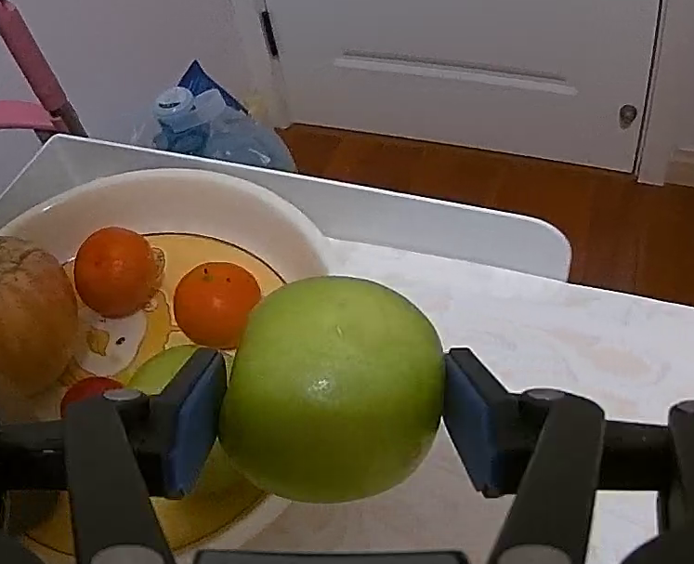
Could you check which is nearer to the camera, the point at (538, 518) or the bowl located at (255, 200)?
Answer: The point at (538, 518).
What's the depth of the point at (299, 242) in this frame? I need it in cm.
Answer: Approximately 29.3 centimeters.
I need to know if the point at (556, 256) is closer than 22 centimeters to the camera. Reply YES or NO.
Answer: NO.
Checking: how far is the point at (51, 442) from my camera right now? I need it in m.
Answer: Approximately 0.089 meters.
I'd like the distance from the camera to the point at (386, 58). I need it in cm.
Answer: Approximately 132.1 centimeters.
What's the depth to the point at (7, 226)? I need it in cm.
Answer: Approximately 31.4 centimeters.
